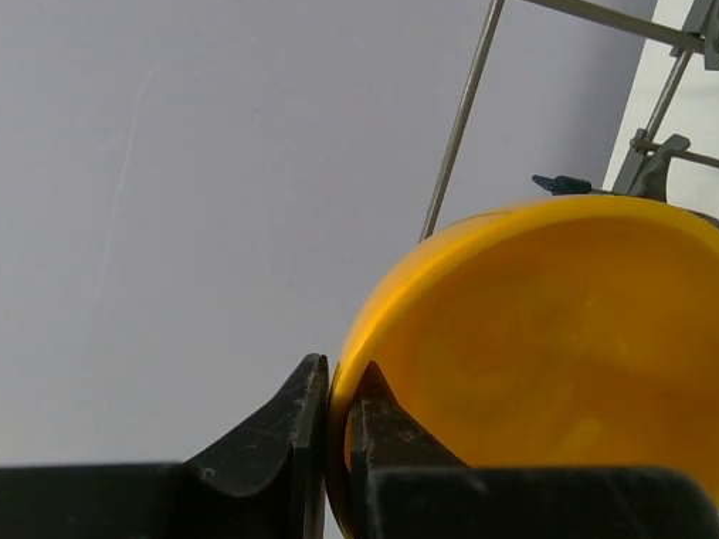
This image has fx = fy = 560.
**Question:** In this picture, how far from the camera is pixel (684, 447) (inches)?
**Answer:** approx. 6 in

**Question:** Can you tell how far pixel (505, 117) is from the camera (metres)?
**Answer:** approx. 0.37 m

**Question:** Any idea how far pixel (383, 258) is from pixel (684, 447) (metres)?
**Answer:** approx. 0.26 m

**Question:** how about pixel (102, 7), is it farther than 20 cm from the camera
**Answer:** yes

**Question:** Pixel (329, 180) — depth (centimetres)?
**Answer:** approx. 36 cm

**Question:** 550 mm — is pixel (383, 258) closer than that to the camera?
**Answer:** yes

